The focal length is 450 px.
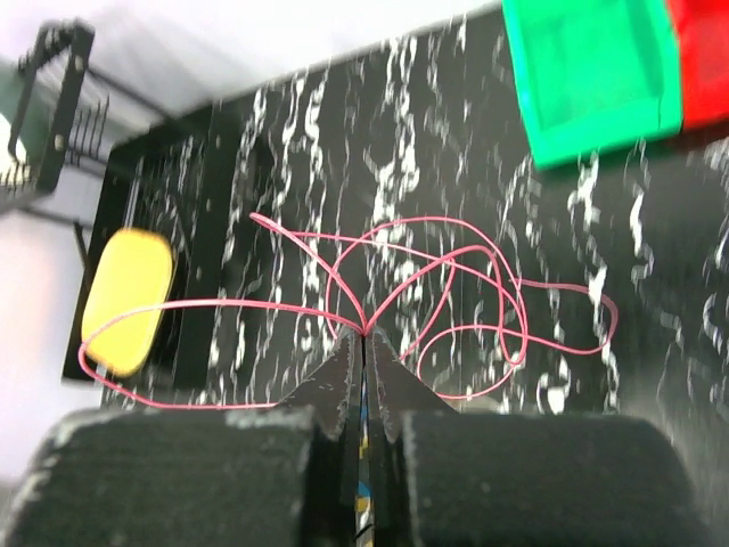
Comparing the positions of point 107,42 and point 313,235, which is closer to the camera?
point 313,235

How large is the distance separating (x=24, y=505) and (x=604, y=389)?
16.76 inches

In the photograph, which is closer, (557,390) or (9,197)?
(557,390)

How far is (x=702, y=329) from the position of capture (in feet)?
1.174

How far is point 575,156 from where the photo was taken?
0.435 m

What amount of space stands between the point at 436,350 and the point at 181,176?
528 mm

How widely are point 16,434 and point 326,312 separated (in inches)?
20.63

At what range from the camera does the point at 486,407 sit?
16.73 inches

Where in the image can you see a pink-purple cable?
[443,296]

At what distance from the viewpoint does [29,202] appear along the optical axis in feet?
1.540

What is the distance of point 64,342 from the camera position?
0.702 metres

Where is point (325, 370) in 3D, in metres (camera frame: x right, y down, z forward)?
(-0.010, 0.021, 0.102)

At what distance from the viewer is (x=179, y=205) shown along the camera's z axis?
71.9 cm

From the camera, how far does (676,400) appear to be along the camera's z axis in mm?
356

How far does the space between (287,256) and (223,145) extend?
0.197 metres

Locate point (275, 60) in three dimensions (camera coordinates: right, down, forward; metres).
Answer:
(-0.134, -0.310, 0.633)

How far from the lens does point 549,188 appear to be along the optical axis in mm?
442

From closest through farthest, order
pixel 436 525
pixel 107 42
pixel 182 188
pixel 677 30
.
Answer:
1. pixel 436 525
2. pixel 677 30
3. pixel 107 42
4. pixel 182 188
